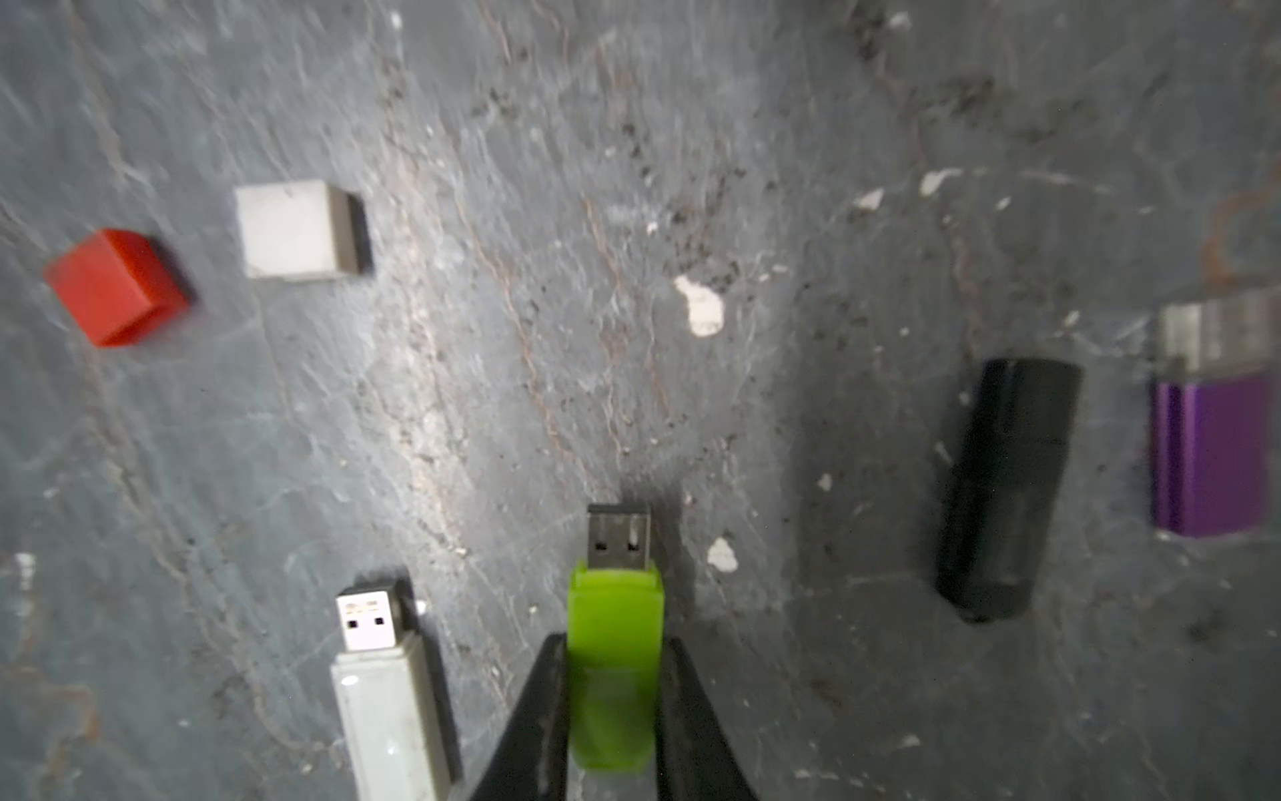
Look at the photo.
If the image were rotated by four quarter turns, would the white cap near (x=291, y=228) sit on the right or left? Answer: Left.
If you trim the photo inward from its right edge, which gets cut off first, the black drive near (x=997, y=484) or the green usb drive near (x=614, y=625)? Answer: The black drive.
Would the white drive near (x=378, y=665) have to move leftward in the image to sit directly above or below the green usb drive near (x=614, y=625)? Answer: No.
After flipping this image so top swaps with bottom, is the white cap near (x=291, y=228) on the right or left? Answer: Left.
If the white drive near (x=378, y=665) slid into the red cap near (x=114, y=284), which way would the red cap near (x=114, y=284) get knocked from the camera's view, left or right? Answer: Left.
